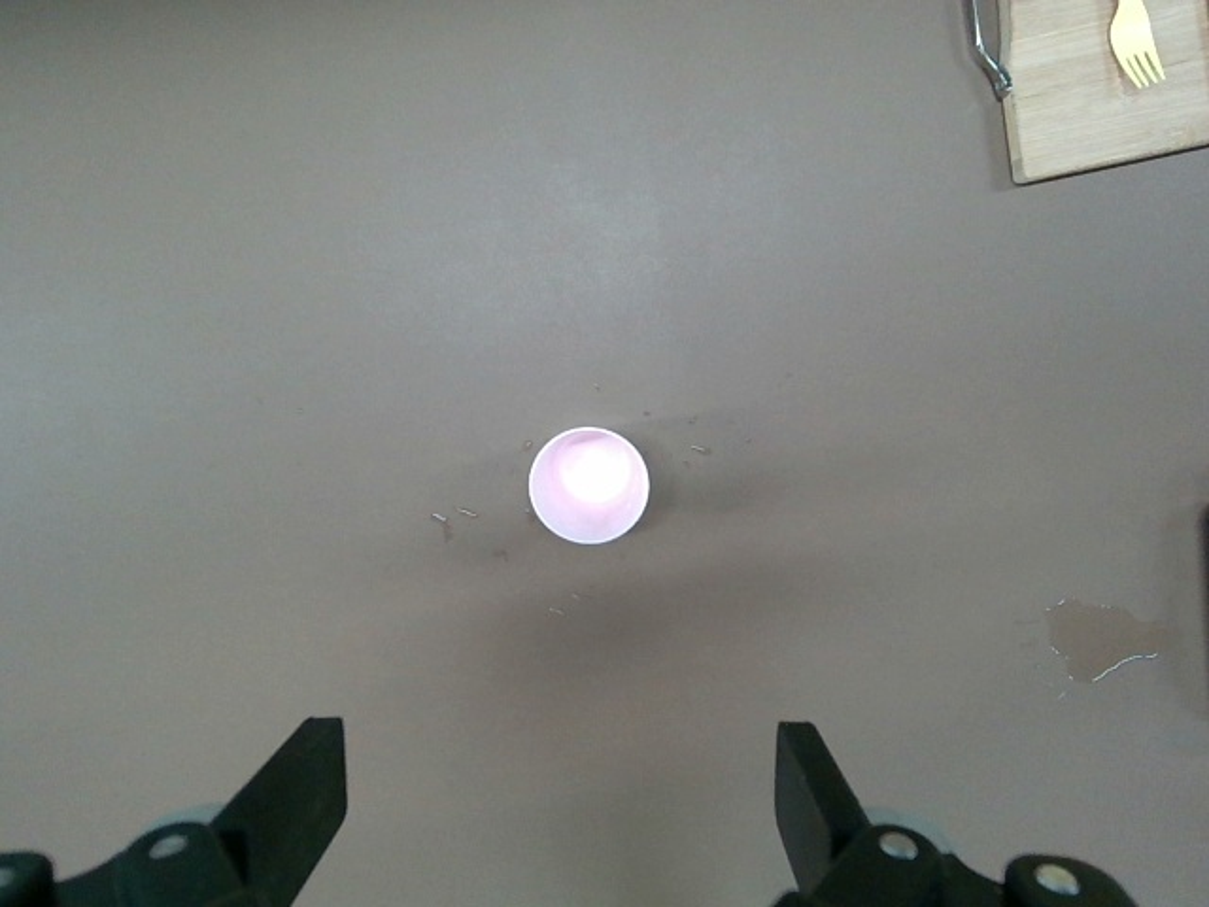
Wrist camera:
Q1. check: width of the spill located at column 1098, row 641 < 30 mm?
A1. no

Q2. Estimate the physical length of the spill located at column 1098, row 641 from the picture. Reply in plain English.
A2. The longest side of the spill located at column 1098, row 641 is approximately 89 mm.

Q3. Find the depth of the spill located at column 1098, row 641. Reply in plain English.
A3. From where the picture was taken, the spill located at column 1098, row 641 is about 569 mm away.

